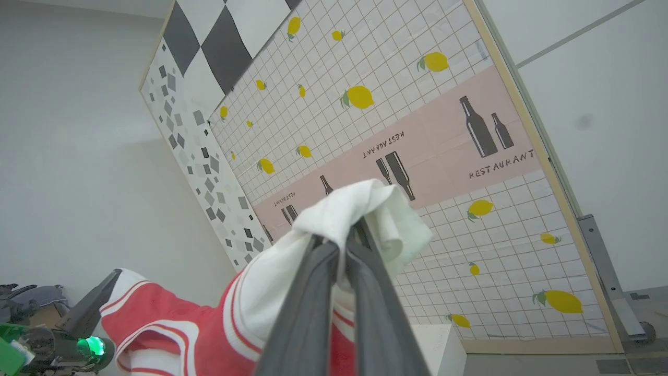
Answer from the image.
Which sits closer to the camera, the spot at column 444, row 358 or the spot at column 144, row 250, in this frame?
A) the spot at column 444, row 358
B) the spot at column 144, row 250
Answer:
A) the spot at column 444, row 358
Along the viewing direction, how far away is the spot at column 135, row 40?
A) 1612 mm
B) 2771 mm
Answer:
A) 1612 mm
The spot at column 444, row 358 and the spot at column 135, row 40: distance?
A) 1410 mm
B) 2374 mm
Answer:
B) 2374 mm
Estimate how far from the lens the spot at column 580, row 243 is.
A) 671 mm
B) 5759 mm
C) 2813 mm
D) 1374 mm
Answer:
A) 671 mm
depth check: the spot at column 233, row 50 beyond the spot at column 91, row 134?
A) No
B) Yes
Answer:
A) No
Depth reading at the spot at column 328, row 172?
A) 1065 mm
B) 586 mm
C) 323 mm
Answer:
A) 1065 mm
